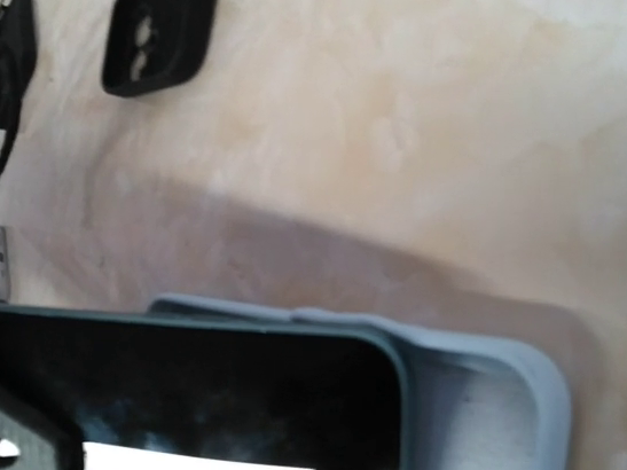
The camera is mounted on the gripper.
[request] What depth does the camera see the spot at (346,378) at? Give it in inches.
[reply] Approximately 4.7in.
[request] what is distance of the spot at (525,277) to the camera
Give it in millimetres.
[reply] Estimated at 119mm.
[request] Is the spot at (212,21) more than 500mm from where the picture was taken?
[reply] No.
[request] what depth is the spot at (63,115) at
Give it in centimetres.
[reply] It's about 33.3cm away.
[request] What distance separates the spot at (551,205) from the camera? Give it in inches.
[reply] It's roughly 4.6in from the lens.
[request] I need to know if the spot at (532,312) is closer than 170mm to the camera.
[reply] Yes.
